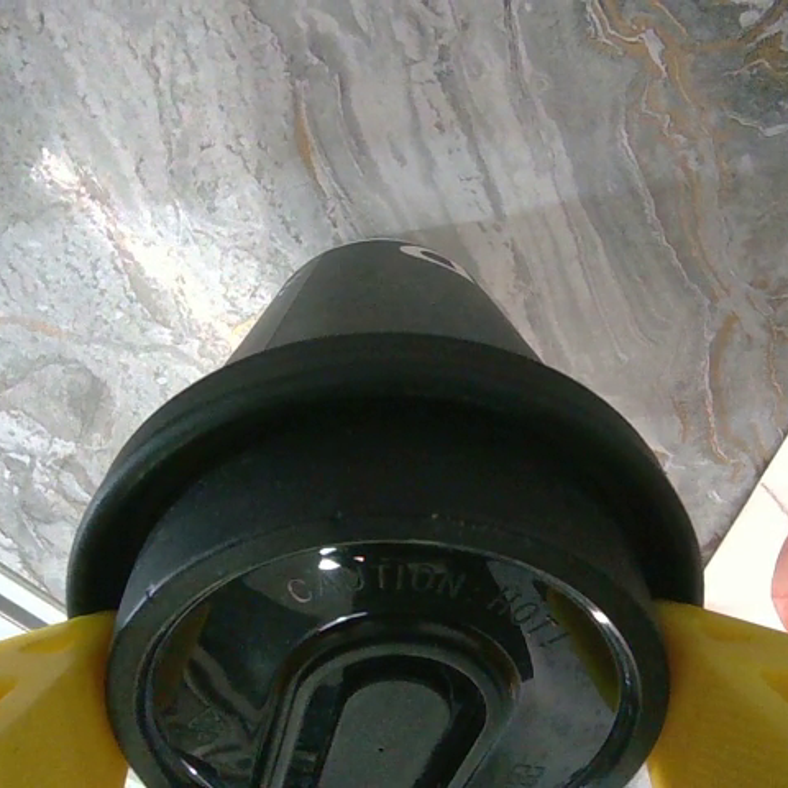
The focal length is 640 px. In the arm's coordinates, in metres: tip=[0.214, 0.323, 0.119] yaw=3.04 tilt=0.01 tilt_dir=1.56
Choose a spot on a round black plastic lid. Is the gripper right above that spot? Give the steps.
Round black plastic lid: at (391, 491)
Going straight down, the gripper lands at: (385, 637)
Offset right in the image ≈ 0.001 m
Offset up in the image ≈ 0.034 m
Image right, in the arm's axes = (cos(yaw), sin(yaw)) = (cos(3.04), sin(3.04)) = (-0.995, 0.101)
Image up, in the arm's axes = (-sin(yaw), cos(yaw)) = (-0.101, -0.995)
Move = offset right × image right + offset up × image up = 0.001 × (-0.995, 0.101) + 0.034 × (-0.101, -0.995) = (-0.004, -0.034) m
New position = tip + move = (0.214, 0.323) + (-0.004, -0.034) = (0.210, 0.289) m
Distance to move = √((-0.004)² + (-0.034)²) = 0.034 m
Lined up (within 0.02 m)? 0.034 ≥ 0.02, so no
